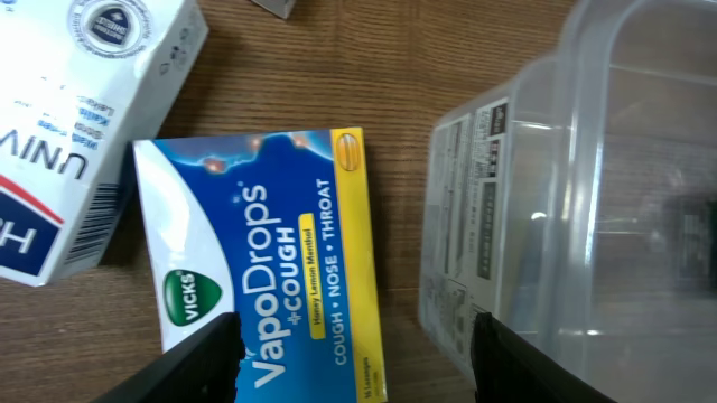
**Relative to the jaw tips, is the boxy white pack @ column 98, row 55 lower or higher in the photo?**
higher

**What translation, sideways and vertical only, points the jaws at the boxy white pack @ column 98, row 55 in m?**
left: 0.079 m; up: 0.064 m

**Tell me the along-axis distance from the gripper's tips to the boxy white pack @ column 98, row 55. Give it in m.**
approx. 0.048 m

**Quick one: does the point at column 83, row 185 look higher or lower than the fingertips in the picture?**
higher

